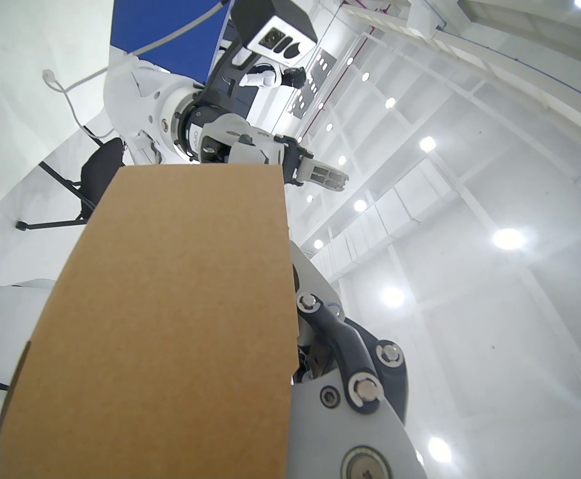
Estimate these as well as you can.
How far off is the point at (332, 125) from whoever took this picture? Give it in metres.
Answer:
7.30 metres
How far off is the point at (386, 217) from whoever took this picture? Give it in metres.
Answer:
4.68 metres
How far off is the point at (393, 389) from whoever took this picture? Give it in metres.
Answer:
0.06 metres
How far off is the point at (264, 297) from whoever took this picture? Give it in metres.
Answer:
0.07 metres
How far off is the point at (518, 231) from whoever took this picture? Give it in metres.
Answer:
2.94 metres
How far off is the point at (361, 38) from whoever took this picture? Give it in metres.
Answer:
6.79 metres
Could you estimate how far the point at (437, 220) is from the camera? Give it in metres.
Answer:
3.95 metres
